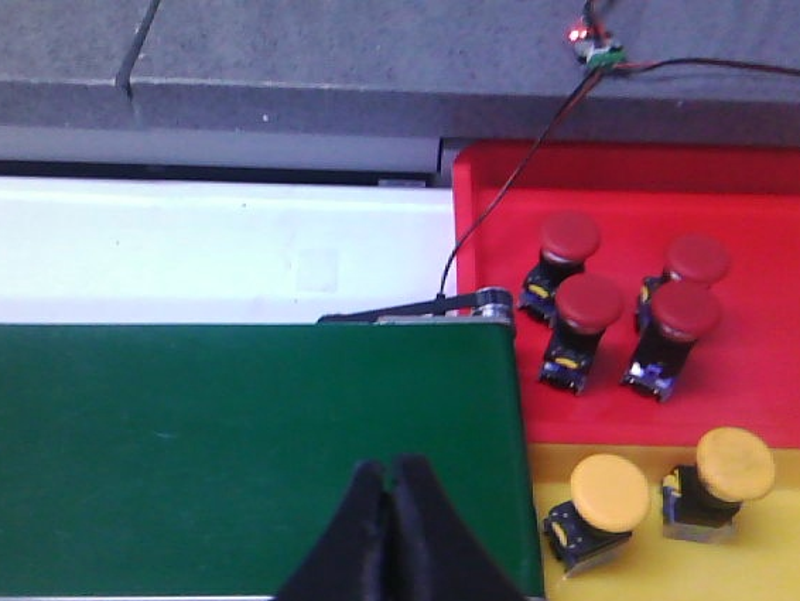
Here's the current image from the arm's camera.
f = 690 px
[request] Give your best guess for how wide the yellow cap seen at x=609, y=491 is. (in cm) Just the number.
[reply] 3.5
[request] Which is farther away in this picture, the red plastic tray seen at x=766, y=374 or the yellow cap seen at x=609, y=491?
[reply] red plastic tray
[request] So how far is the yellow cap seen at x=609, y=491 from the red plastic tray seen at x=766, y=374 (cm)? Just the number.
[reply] 19.9
